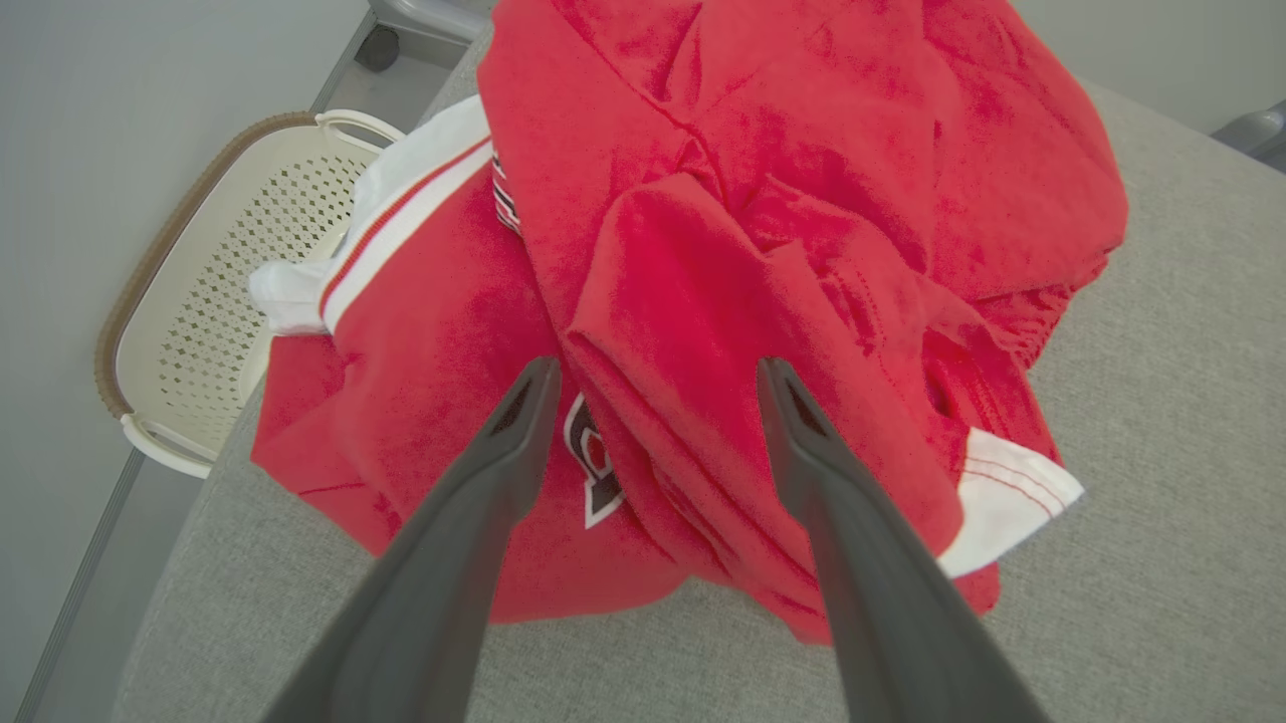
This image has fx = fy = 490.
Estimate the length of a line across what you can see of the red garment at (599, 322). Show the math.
Real size ≈ 28.1 cm
Opposite edges: (270, 322), (1058, 322)
Size in pixels = 1058 - 270 = 788 px
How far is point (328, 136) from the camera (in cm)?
47.9
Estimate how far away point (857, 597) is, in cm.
6.1
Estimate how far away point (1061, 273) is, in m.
0.160
